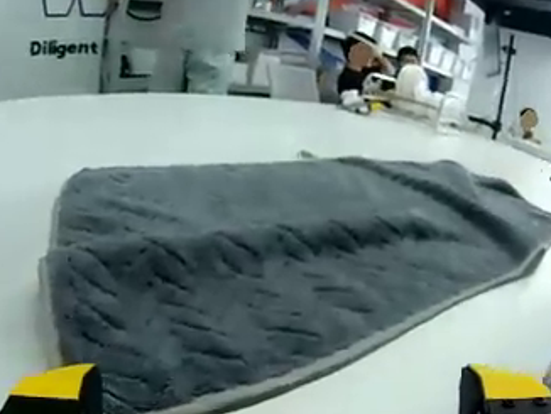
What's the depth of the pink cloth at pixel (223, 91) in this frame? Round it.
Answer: I can't spot any pink cloth.
Locate a grey quilted towel with one point.
Answer: (274, 264)
